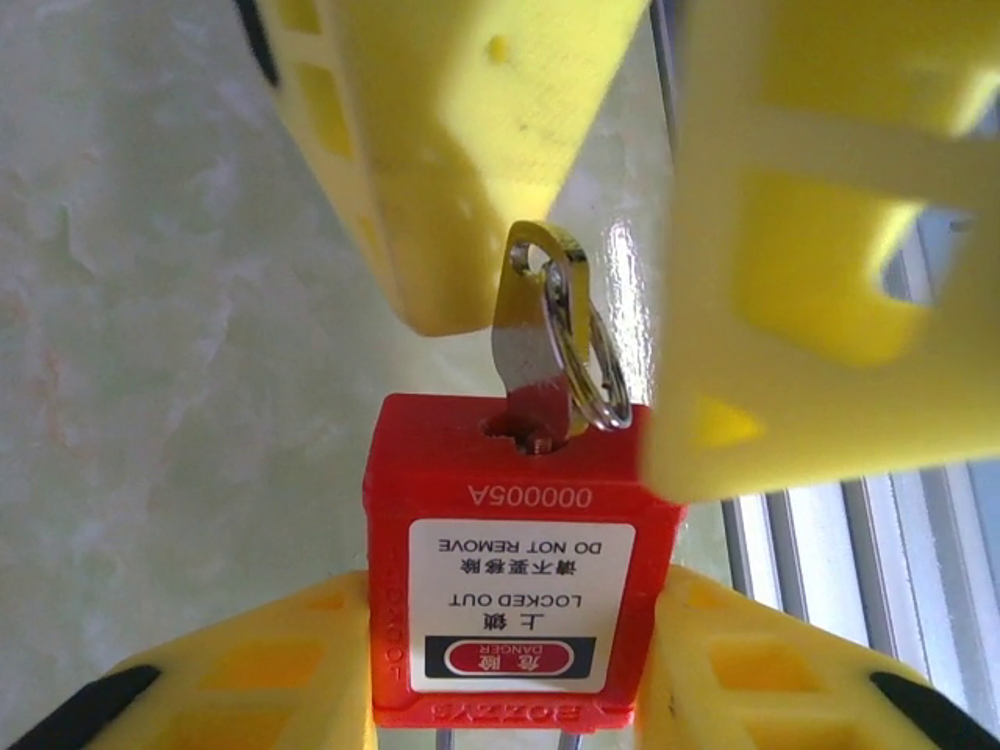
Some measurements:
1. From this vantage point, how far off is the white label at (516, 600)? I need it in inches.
Approximately 3.0 inches.
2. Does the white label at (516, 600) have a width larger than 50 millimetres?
nope
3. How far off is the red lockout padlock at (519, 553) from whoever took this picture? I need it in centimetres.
Close to 7.4 centimetres.
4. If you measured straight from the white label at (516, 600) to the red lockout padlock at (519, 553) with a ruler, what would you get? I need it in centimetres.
~0.8 centimetres
